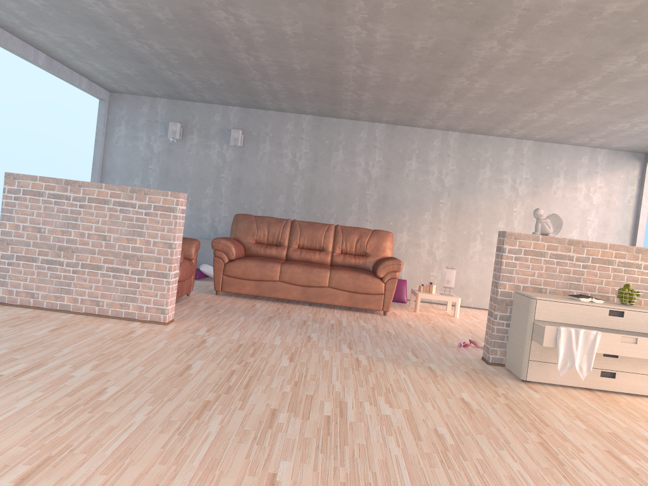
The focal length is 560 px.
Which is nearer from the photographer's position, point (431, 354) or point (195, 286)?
point (431, 354)

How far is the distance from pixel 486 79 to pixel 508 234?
172 centimetres

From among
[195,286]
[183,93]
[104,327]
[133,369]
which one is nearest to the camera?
[133,369]

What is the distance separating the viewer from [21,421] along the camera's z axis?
7.47 ft

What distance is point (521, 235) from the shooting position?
14.3 ft

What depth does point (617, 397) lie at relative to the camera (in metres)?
3.84

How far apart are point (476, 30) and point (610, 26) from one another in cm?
87

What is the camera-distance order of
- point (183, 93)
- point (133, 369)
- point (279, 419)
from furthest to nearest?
1. point (183, 93)
2. point (133, 369)
3. point (279, 419)

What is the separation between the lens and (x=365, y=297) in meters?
6.32

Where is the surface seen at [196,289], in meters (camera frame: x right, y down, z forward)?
(-1.51, 0.55, 6.66)

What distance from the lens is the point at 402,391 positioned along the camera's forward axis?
11.1ft

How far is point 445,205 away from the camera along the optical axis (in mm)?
8009

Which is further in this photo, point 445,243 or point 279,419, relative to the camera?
point 445,243

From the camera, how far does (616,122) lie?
6.31 metres

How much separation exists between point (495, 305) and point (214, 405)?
253cm

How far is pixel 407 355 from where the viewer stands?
4397 mm

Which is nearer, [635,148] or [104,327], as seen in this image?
[104,327]

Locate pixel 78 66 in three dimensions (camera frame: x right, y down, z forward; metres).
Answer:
(-2.92, -2.10, 6.67)

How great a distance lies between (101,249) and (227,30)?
2091 millimetres

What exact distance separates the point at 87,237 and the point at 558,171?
6343 millimetres

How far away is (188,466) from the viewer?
206 cm

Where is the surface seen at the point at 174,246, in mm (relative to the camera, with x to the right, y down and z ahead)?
(-1183, 28, 4435)

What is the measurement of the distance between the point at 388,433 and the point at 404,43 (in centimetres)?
317
